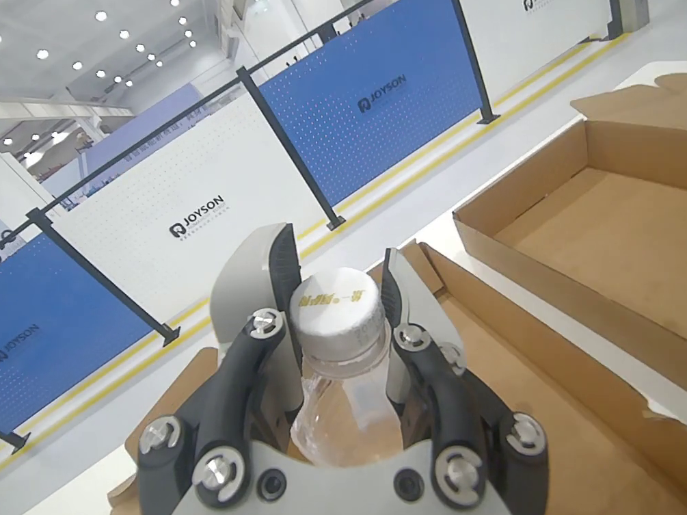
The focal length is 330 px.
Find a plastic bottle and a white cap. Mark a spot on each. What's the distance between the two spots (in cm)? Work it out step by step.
Plastic bottle: pixel (351, 371), depth ≈ 11.9 cm
White cap: pixel (335, 310), depth ≈ 11.7 cm
Difference across the image ≈ 2.3 cm
Depth difference = 11.9 - 11.7 = 0.2 cm
Straight-line distance = sqrt(difference across the image^2 + depth difference^2) = sqrt(2.3^2 + 0.2^2) = 2.3 cm
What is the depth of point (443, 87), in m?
2.300
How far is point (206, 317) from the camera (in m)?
2.280
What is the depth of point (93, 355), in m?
2.264
